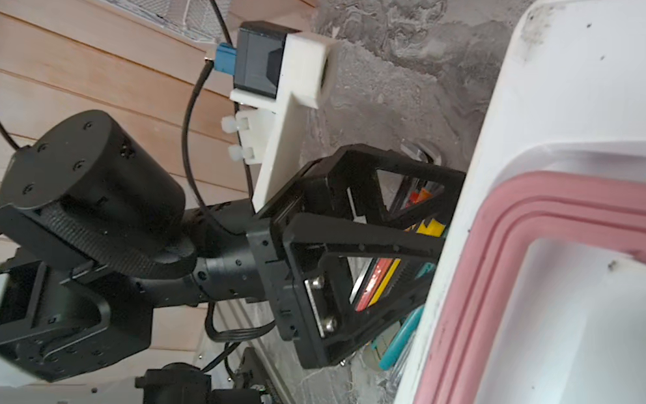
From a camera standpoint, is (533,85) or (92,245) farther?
(92,245)

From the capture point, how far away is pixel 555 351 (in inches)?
4.66

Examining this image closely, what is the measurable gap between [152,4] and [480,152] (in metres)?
0.536

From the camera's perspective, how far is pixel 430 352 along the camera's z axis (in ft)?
0.474

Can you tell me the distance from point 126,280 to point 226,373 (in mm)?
430

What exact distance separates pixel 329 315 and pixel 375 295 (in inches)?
1.74

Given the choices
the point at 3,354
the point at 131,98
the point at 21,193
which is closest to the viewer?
the point at 21,193

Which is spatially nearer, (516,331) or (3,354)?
(516,331)

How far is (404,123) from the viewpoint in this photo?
417mm

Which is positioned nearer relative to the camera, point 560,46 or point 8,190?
point 560,46

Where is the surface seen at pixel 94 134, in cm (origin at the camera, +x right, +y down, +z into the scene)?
(-10.9, -3.1, 22.6)

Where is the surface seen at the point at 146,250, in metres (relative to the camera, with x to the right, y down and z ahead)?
(-0.089, 0.023, 0.236)

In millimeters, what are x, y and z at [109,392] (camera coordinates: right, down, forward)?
(-196, 166, 436)

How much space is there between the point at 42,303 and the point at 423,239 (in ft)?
0.744

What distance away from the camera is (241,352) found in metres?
0.637

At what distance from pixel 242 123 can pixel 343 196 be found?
3.00 inches

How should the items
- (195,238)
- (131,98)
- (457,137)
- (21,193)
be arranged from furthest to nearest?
(131,98)
(457,137)
(195,238)
(21,193)

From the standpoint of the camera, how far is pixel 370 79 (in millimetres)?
493

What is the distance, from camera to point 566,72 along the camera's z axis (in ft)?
0.420

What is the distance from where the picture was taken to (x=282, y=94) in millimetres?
216

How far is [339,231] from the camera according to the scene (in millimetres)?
188

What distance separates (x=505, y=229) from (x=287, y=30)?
0.477 feet

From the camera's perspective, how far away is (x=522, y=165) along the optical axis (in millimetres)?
135
